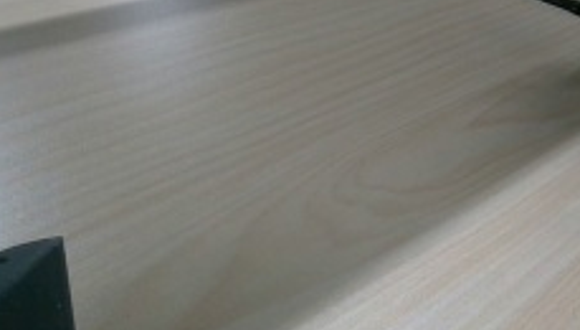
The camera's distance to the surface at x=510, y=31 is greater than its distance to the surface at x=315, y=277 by 20 centimetres.
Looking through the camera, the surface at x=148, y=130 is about 26 centimetres away.
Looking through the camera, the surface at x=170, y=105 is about 28 centimetres away.
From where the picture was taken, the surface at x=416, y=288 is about 20 centimetres away.
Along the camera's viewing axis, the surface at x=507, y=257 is 22 centimetres out.
